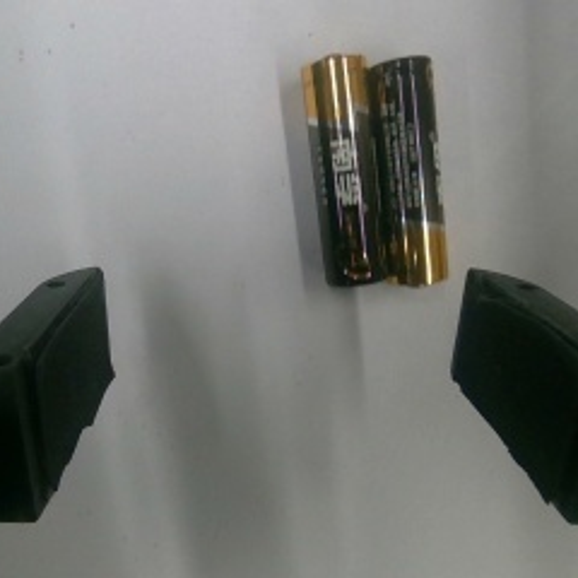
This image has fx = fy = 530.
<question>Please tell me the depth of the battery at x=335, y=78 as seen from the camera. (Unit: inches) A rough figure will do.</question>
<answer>~4 in</answer>
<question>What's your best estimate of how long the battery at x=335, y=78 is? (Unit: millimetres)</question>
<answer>~48 mm</answer>
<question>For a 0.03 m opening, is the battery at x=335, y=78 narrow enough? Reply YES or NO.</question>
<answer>YES</answer>
